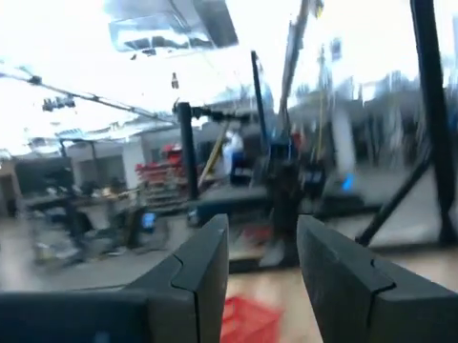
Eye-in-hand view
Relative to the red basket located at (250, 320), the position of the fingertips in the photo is higher.
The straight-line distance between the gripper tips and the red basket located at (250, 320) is 0.374m.
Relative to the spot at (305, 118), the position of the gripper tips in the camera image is lower.
